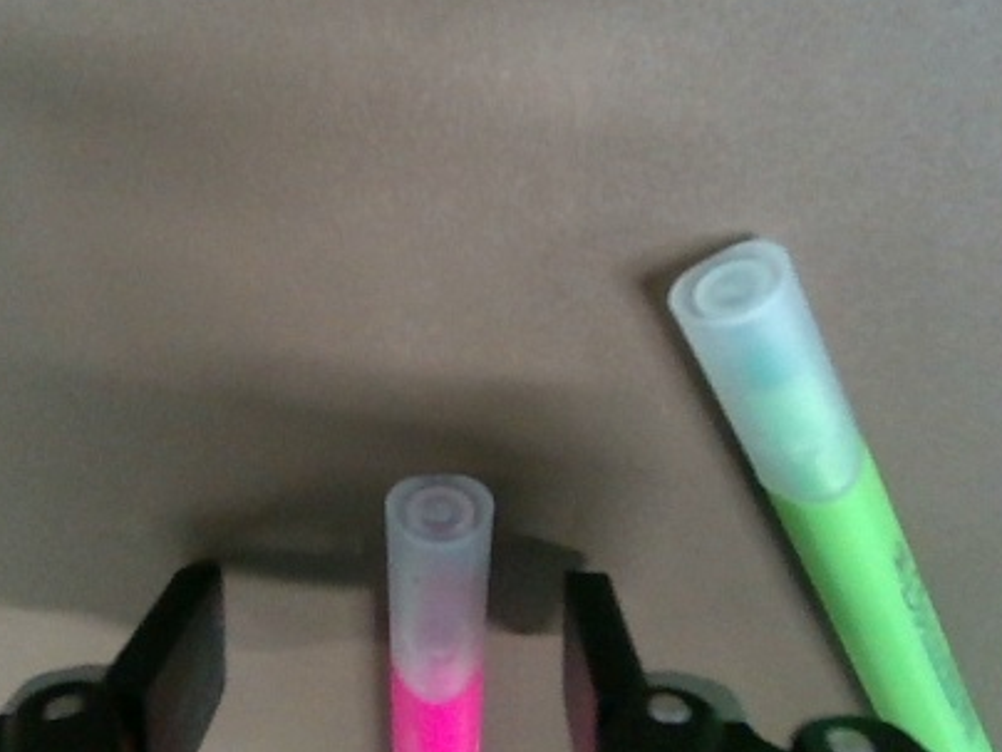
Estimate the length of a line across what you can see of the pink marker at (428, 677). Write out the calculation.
Actual size ≈ 1.5 cm
Edge pixels: (390, 677), (482, 677)
Apparent size = 482 − 390 = 92 px
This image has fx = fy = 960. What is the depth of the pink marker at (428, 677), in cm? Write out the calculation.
Distance = focal length × actual size / apparent size = 960 × 1.5 / 92 = 15.7 cm
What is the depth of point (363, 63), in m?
0.113
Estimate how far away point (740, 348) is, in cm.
12.9
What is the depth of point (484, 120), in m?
0.118
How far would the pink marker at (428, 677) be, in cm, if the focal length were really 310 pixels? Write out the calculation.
Distance = focal length × actual size / apparent size = 310 × 1.5 / 92 = 5.1 cm
